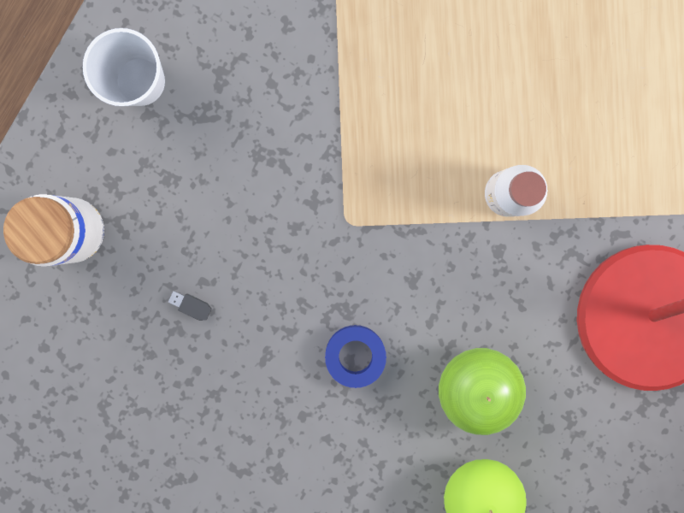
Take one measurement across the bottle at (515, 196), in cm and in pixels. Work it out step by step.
True size ≈ 4.4 cm
Edge pixels: (514, 166), (517, 216)
Size in the image = √((517 - 514)² + (216 - 166)²) = 50 px
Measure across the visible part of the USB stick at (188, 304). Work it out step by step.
True size ≈ 4.0 cm
Edge pixels: (171, 296), (209, 314)
Size in the image = √((209 - 171)² + (314 - 296)²) = 42 px
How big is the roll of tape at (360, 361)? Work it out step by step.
True size ≈ 5.8 cm
Edge pixels: (333, 334), (377, 378)
Size in the image = √((377 - 333)² + (378 - 334)²) = 62 px
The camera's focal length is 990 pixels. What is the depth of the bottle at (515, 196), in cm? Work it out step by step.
Depth = focal length · true size / size in the image = 990 · 4.4 / 50 = 87.1 cm
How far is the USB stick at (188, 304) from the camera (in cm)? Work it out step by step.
Depth = focal length · true size / size in the image = 990 · 4.0 / 42 = 94.3 cm
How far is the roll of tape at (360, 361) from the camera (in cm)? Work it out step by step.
Depth = focal length · true size / size in the image = 990 · 5.8 / 62 = 92.6 cm
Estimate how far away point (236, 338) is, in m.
0.958
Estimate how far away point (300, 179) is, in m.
0.954
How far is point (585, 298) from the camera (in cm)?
94.1
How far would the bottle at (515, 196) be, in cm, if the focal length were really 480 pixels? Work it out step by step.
Depth = focal length · true size / size in the image = 480 · 4.4 / 50 = 42.2 cm
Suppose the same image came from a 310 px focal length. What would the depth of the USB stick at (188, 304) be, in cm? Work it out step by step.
Depth = focal length · true size / size in the image = 310 · 4.0 / 42 = 29.5 cm
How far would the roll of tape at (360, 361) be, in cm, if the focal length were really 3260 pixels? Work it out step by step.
Depth = focal length · true size / size in the image = 3260 · 5.8 / 62 = 305.0 cm
